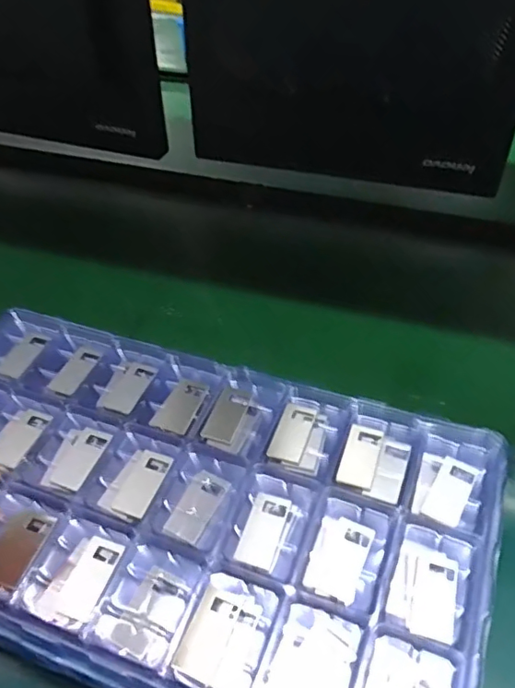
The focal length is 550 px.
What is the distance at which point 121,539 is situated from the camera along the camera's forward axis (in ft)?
1.045

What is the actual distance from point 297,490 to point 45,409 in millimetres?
184

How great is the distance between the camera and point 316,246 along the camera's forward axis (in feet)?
2.367

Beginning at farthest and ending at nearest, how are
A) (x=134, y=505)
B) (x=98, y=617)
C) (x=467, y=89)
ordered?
(x=467, y=89) → (x=134, y=505) → (x=98, y=617)

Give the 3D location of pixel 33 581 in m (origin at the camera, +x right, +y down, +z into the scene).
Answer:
(-0.125, 0.133, 0.306)

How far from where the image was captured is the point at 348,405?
0.369 metres

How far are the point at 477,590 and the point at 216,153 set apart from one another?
58.8cm

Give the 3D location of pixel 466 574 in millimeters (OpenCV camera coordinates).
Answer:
(115, 127, 295)

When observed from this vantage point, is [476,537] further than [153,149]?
No

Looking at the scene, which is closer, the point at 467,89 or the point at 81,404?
the point at 81,404

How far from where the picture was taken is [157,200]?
80.2cm

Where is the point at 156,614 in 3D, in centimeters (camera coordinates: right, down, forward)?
(-5.5, 14.7, 29.6)

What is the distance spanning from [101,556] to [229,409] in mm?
122

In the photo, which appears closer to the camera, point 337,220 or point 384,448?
point 384,448

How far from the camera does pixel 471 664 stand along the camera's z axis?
0.264 metres

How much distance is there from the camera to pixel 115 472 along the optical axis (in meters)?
0.352

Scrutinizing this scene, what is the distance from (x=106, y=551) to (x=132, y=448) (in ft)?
0.228

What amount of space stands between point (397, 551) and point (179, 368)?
195mm

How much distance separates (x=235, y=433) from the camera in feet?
1.201

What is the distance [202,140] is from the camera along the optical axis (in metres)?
0.710

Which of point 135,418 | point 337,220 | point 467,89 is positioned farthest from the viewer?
point 337,220

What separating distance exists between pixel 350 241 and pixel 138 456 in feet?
1.500

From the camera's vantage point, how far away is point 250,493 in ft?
1.091
